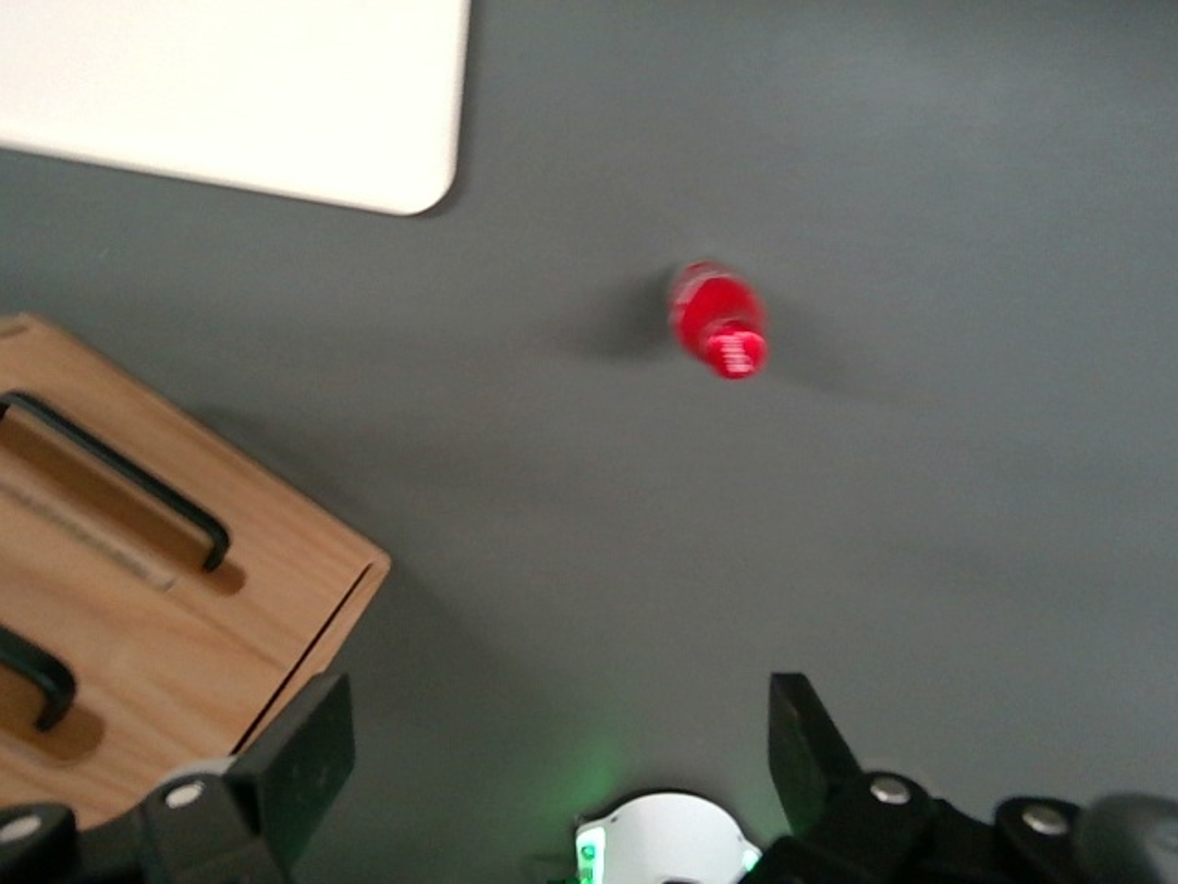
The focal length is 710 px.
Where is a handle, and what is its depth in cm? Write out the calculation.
Location: (23, 654)
Endpoints: (18, 636), (62, 715)
Size in pixels = √((62 - 18)² + (715 - 636)²) = 90 px
Real size ≈ 4.2 cm
Depth = focal length × real size / size in pixels = 710 × 4.2 / 90 = 33.1 cm
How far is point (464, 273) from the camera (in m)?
0.53
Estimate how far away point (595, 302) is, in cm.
53.1
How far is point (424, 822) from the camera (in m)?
0.74
